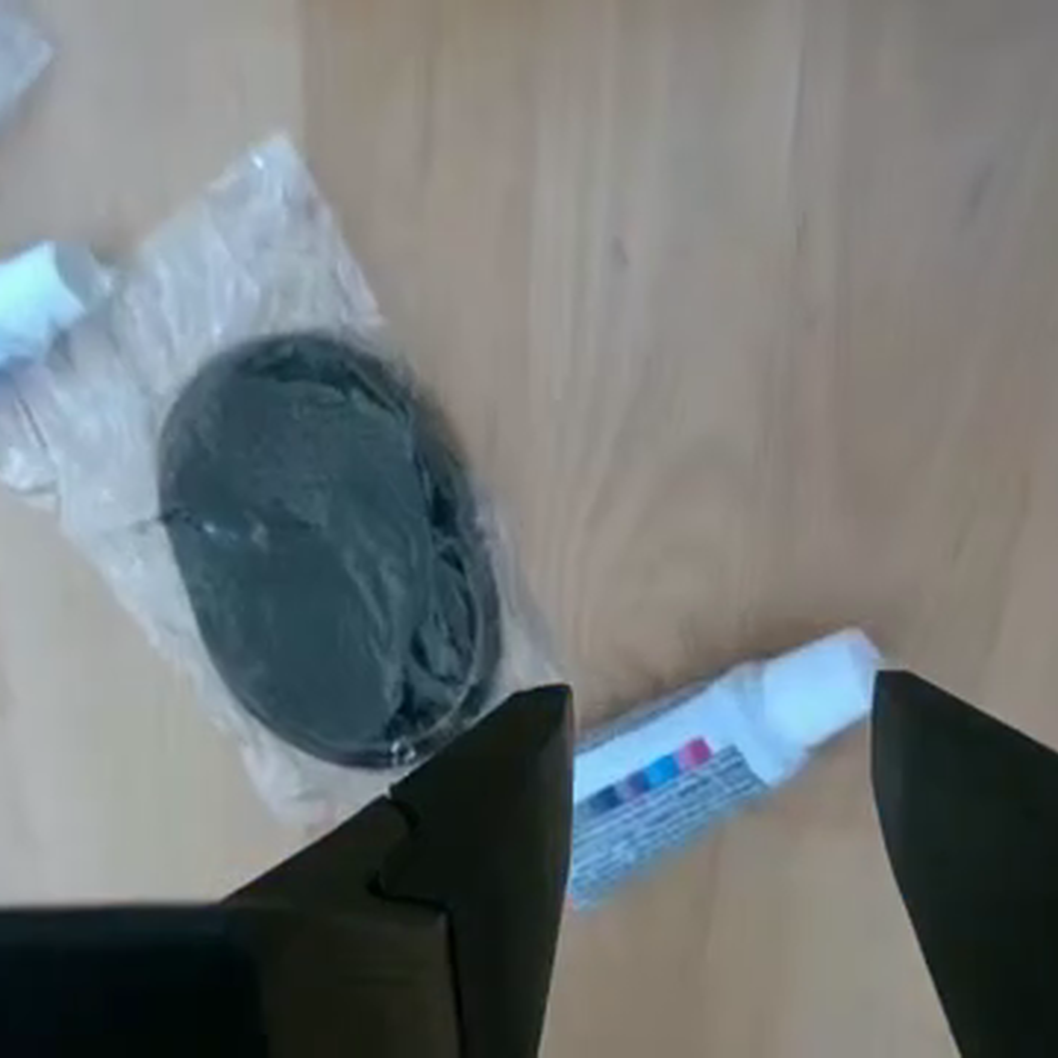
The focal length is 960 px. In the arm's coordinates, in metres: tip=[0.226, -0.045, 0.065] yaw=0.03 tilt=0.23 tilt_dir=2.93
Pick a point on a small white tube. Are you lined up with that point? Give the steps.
Small white tube: pixel (709, 771)
Where the gripper would land: (771, 522)
Error right in the image ≈ -0.009 m
Error up in the image ≈ -0.049 m
Image right, in the arm's axes = (cos(yaw), sin(yaw)) = (cos(0.03), sin(0.03)) = (1.000, 0.030)
Image up, in the arm's axes = (-sin(yaw), cos(yaw)) = (-0.030, 1.000)
Move = error right * image right + error up * image up = -0.009 * (1.000, 0.030) + (-0.049) * (-0.030, 1.000) = (-0.008, -0.049) m
Target = tip + move = (0.226, -0.045) + (-0.008, -0.049) = (0.218, -0.094) m
Distance to move = sqrt((-0.008)^2 + (-0.049)^2) = 0.050 m
Lined up (within 0.02 m)? 0.050 >= 0.02, so no
